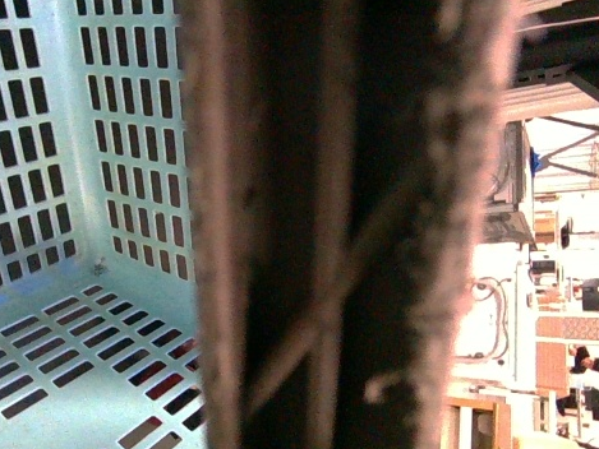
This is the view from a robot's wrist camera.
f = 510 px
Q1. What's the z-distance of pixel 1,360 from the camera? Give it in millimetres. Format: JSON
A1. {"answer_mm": 275}

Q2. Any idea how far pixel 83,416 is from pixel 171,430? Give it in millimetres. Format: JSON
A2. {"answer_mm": 48}

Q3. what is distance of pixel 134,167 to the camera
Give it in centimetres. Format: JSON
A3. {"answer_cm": 30.8}

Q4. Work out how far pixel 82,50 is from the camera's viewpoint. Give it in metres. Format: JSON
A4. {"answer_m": 0.299}

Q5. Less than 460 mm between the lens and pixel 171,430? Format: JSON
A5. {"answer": true}

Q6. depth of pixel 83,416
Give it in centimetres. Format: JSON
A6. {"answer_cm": 25.1}

